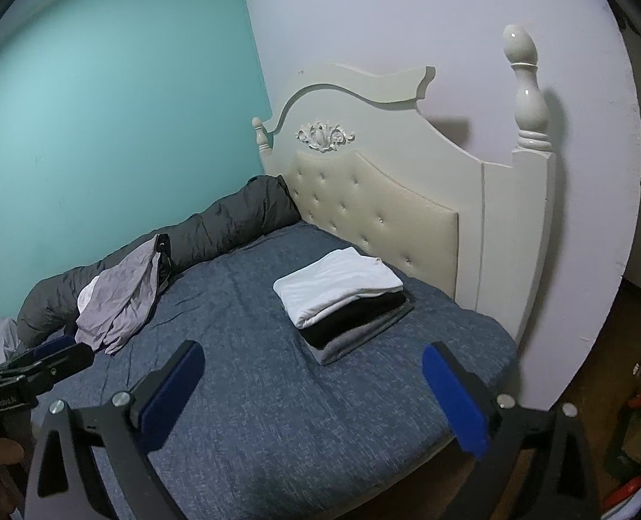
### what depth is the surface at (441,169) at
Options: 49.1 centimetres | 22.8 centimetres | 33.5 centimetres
49.1 centimetres

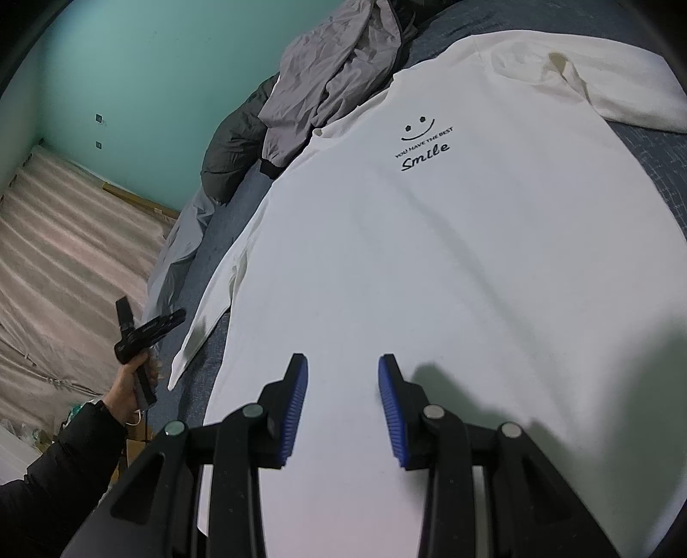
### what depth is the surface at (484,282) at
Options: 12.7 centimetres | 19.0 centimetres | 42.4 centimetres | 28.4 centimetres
12.7 centimetres

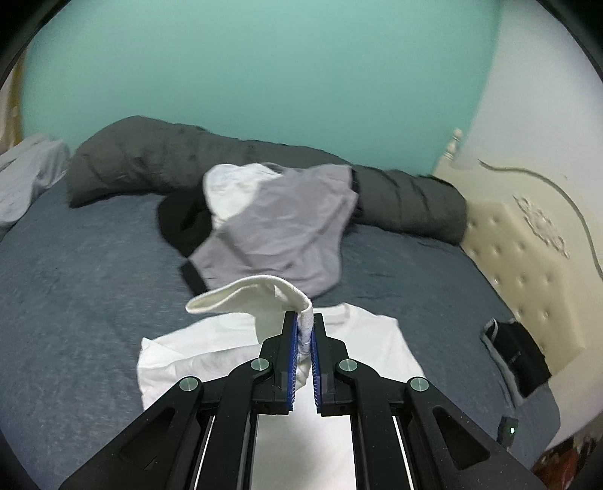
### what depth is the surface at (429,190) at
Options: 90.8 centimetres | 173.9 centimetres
90.8 centimetres

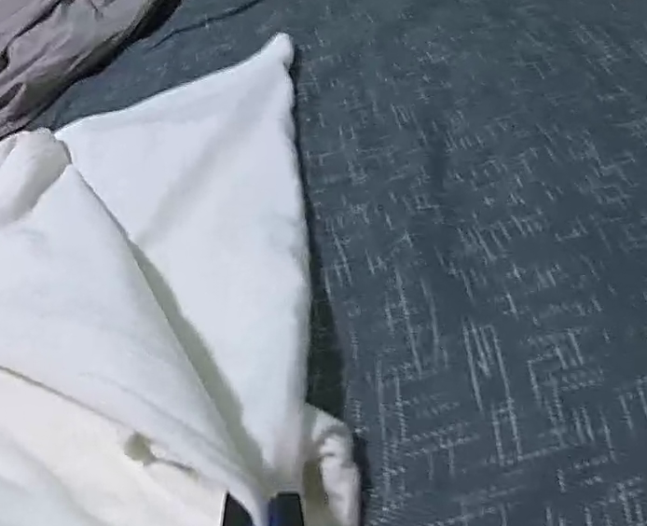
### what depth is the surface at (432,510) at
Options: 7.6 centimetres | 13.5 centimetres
13.5 centimetres

